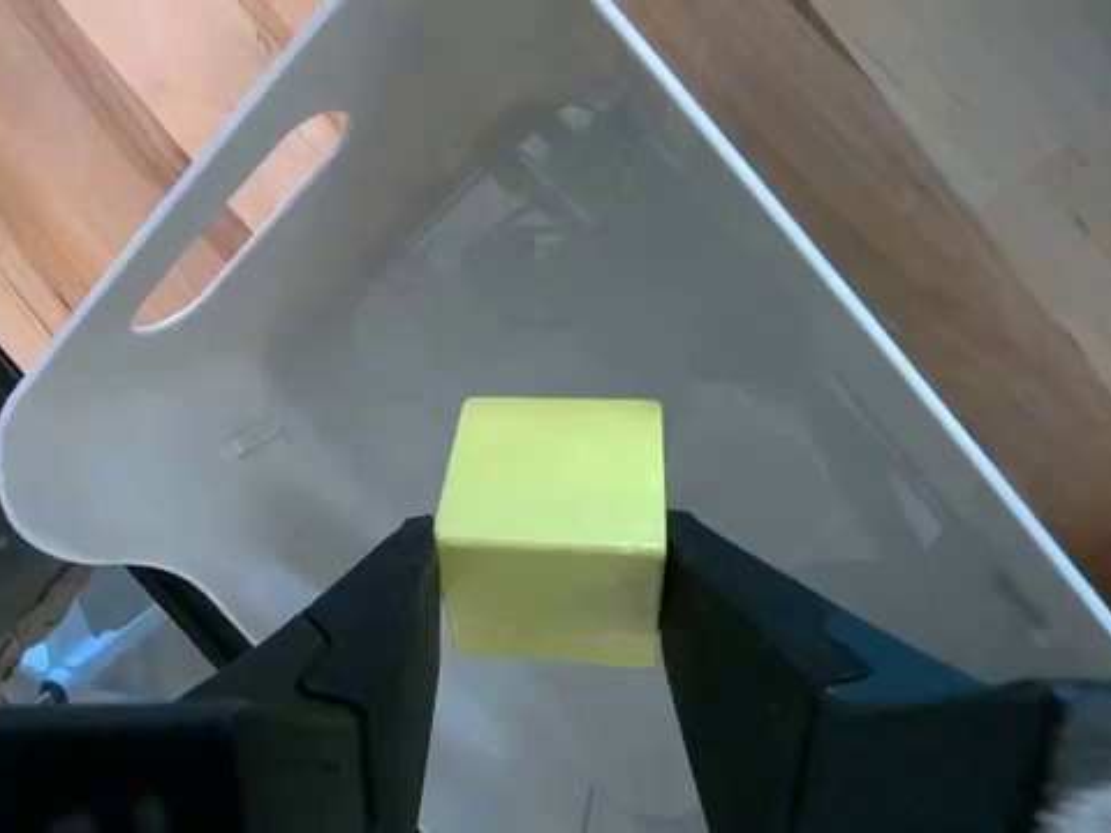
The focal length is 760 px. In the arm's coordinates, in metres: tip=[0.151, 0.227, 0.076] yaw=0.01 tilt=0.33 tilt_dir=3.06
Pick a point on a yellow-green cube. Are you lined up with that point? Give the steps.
Yellow-green cube: pixel (554, 531)
Where the gripper would land: (549, 547)
Gap right in the image ≈ 0.003 m
Gap up in the image ≈ 0.008 m
Image right, in the arm's axes = (cos(yaw), sin(yaw)) = (cos(0.01), sin(0.01)) = (1.000, 0.010)
Image up, in the arm's axes = (-sin(yaw), cos(yaw)) = (-0.010, 1.000)
Move = gap right × image right + gap up × image up = 0.003 × (1.000, 0.010) + 0.008 × (-0.010, 1.000) = (0.003, 0.008) m
New position = tip + move = (0.151, 0.227) + (0.003, 0.008) = (0.154, 0.235) m
Length of the move = √(0.003² + 0.008²) = 0.009 m
Lined up (within 0.02 m)? 0.009 < 0.02, so yes
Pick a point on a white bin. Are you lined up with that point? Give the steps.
White bin: pixel (297, 255)
Where the gripper would land: (549, 547)
Gap right in the image ≈ -0.092 m
Gap up in the image ≈ 0.028 m
Image right, in the arm's axes = (cos(yaw), sin(yaw)) = (cos(0.01), sin(0.01)) = (1.000, 0.010)
Image up, in the arm's axes = (-sin(yaw), cos(yaw)) = (-0.010, 1.000)
Move = gap right × image right + gap up × image up = -0.092 × (1.000, 0.010) + 0.028 × (-0.010, 1.000) = (-0.092, 0.027) m
New position = tip + move = (0.151, 0.227) + (-0.092, 0.027) = (0.059, 0.254) m
Length of the move = √((-0.092)² + 0.027²) = 0.096 m
Lined up (within 0.02 m)? 0.096 ≥ 0.02, so no
